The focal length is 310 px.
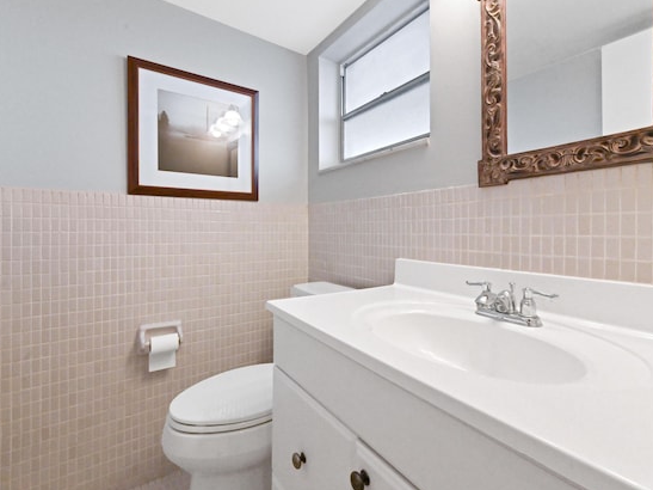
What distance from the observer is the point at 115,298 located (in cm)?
134

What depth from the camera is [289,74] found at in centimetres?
178

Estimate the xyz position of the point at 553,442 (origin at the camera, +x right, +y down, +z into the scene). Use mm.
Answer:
(220, 191, 294)

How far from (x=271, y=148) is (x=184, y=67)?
21.1 inches

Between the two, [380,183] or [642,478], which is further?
[380,183]

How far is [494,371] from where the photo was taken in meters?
0.74

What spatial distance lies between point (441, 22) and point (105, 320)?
174 cm

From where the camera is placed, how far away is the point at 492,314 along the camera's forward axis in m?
0.78

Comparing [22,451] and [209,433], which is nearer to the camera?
[209,433]

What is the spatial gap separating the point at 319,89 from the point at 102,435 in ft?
6.35

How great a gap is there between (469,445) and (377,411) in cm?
17

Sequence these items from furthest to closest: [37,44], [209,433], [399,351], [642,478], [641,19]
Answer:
[37,44], [209,433], [641,19], [399,351], [642,478]

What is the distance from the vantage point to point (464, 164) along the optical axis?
3.34 ft

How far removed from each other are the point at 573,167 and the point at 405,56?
39.9 inches

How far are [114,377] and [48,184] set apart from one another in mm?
816

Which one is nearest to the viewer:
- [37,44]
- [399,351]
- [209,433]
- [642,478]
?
[642,478]

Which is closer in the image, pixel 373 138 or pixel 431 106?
pixel 431 106

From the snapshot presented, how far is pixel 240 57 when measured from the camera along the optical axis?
5.29 feet

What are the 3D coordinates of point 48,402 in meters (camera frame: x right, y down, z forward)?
(-1.07, 0.60, 1.23)

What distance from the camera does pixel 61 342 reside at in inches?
49.2

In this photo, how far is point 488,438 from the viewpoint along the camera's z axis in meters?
0.36

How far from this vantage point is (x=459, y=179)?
104 cm

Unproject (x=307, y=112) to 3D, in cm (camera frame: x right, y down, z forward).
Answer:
(-11, -79, 184)
